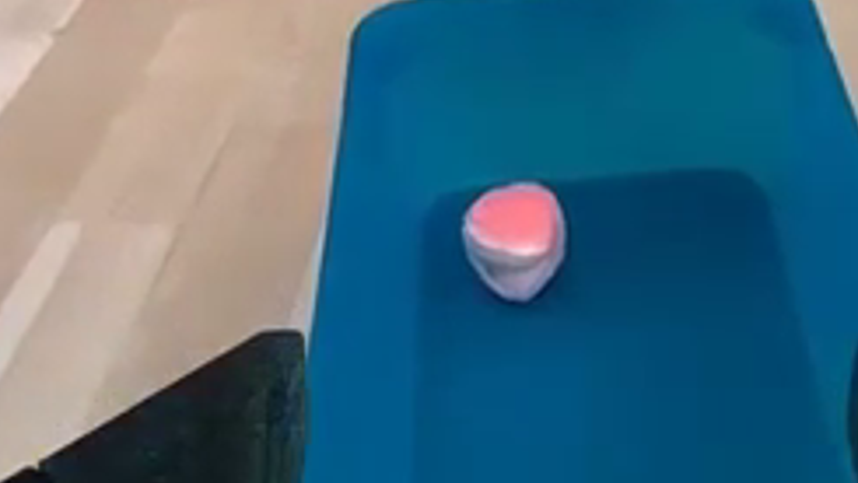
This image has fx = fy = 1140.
**Tell me how wide the pink toy is. In cm, please.**
2.6 cm

